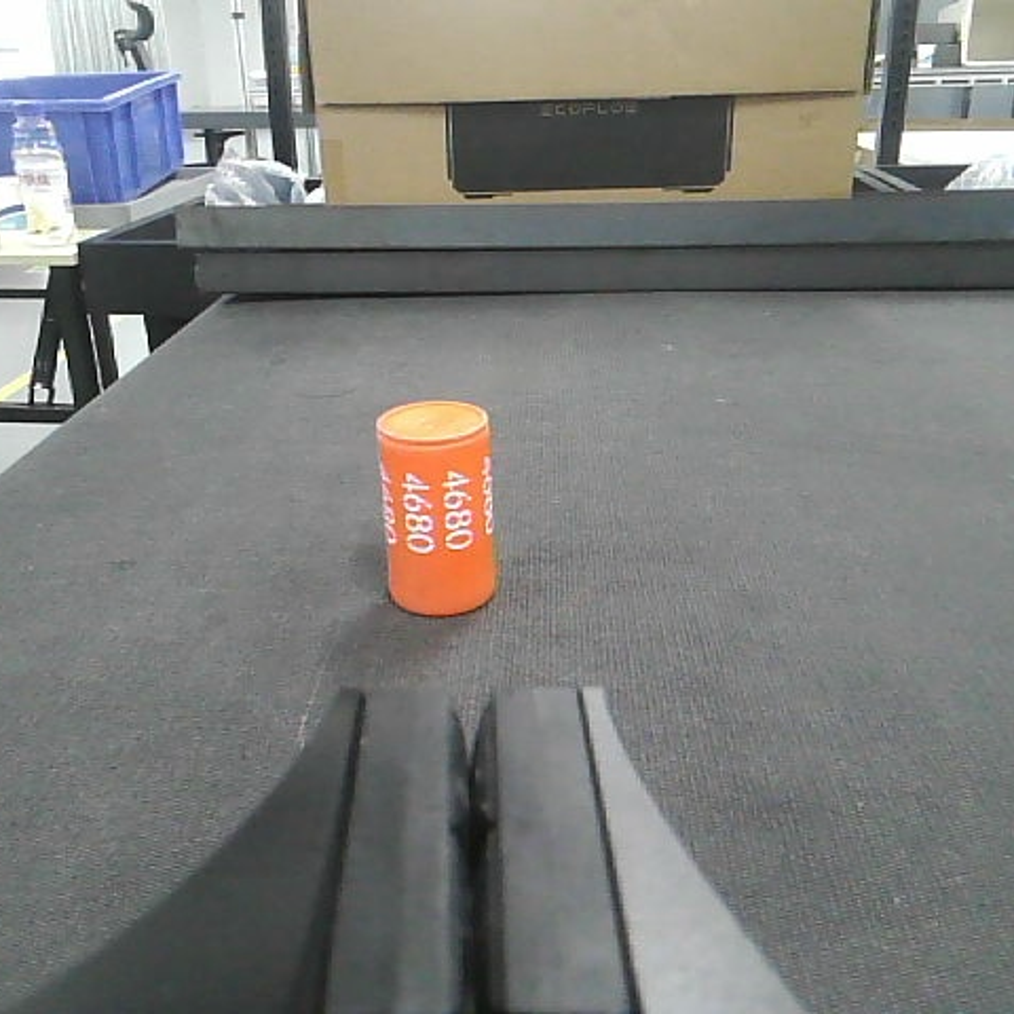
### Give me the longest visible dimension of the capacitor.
~8.8 cm

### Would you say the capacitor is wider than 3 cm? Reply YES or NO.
YES

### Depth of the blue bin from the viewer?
~153.7 cm

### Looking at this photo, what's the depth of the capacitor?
~41.1 cm

